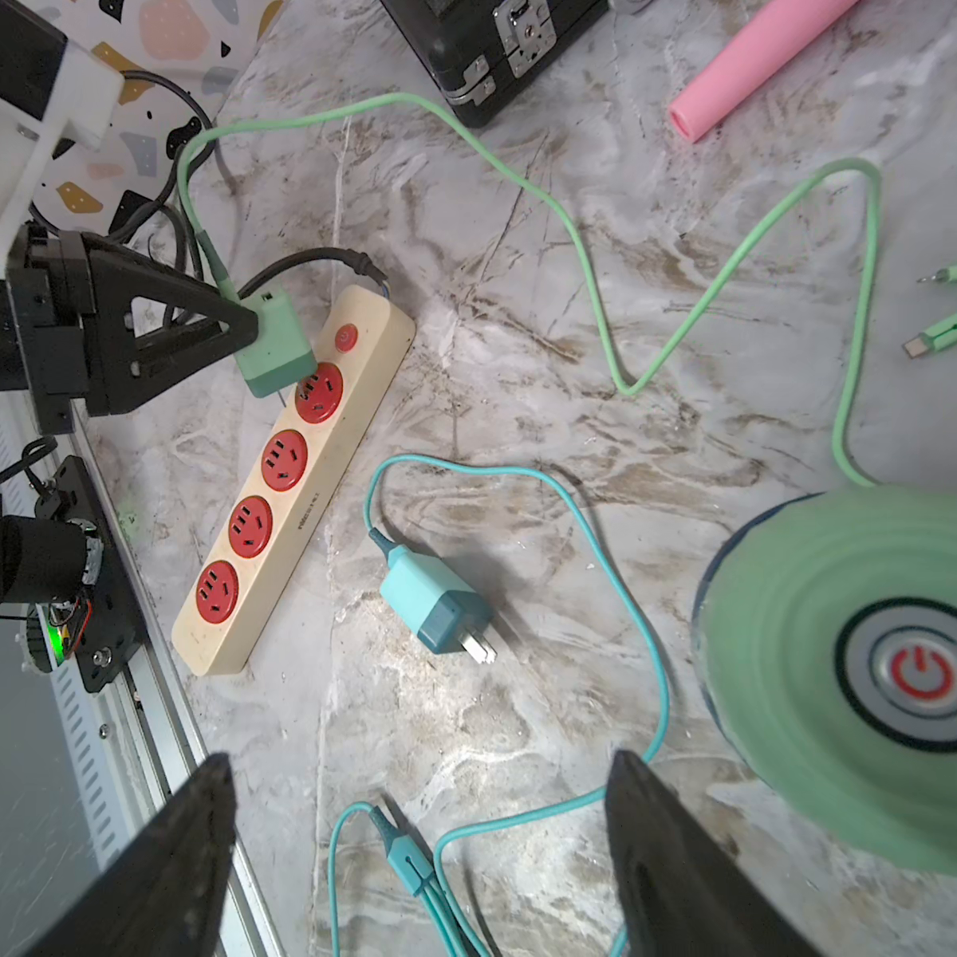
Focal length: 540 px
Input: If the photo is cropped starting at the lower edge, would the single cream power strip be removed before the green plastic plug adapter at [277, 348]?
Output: Yes
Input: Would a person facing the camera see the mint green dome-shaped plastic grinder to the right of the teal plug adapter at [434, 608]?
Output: No
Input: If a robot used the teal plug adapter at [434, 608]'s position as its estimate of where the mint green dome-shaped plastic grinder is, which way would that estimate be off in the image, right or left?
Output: Left
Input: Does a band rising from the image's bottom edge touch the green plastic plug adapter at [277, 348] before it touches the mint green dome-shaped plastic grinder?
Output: No
